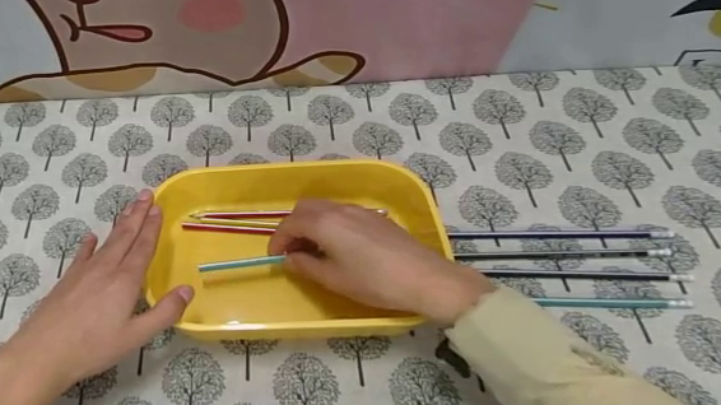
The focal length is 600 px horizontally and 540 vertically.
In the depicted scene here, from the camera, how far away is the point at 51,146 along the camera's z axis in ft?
1.99

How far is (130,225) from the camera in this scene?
0.48m

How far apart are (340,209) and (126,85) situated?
333 mm

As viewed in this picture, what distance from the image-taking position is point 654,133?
70.5 centimetres

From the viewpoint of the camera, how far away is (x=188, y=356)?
19.82 inches

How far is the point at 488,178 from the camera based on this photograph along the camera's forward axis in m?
0.65

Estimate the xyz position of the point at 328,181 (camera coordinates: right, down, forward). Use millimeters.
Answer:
(-29, -21, 565)

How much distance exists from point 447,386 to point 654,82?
448 mm

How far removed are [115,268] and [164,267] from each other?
10.3 centimetres

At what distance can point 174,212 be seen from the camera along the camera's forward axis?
0.57m

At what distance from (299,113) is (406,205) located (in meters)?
0.18

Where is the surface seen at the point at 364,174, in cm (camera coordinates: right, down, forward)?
(0.3, -2.8, 55.7)

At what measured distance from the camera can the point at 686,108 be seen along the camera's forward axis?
727 millimetres

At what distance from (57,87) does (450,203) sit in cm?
44.7

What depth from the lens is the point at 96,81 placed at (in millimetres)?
628

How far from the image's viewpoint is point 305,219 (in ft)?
1.58

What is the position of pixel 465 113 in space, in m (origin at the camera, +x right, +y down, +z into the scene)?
(0.110, -0.109, 0.695)
